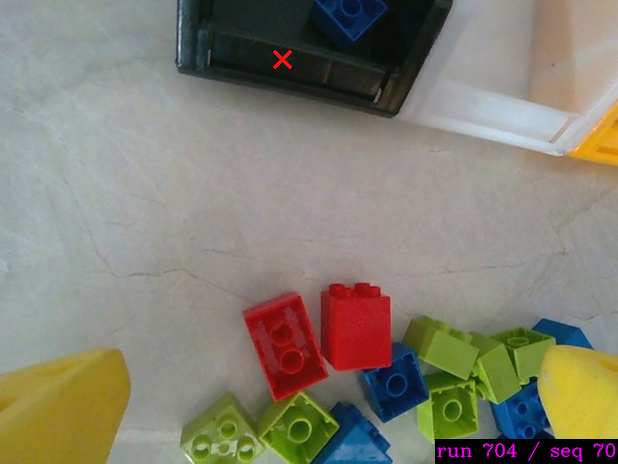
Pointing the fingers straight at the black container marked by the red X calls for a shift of 0.02 meters to the left and 0.05 meters up.
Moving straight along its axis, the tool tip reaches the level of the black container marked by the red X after 0.15 meters.
